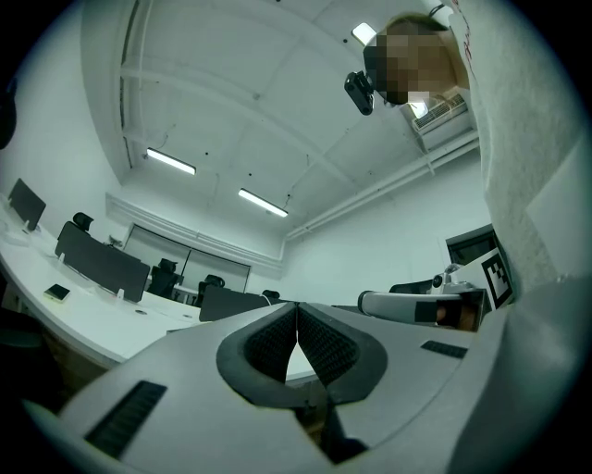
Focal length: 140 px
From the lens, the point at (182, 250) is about 311 centimetres away.
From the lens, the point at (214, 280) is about 247 centimetres away.
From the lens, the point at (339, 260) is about 280 centimetres away.
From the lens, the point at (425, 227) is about 169 centimetres away.
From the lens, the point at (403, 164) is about 216 centimetres away.
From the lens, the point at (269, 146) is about 235 centimetres away.
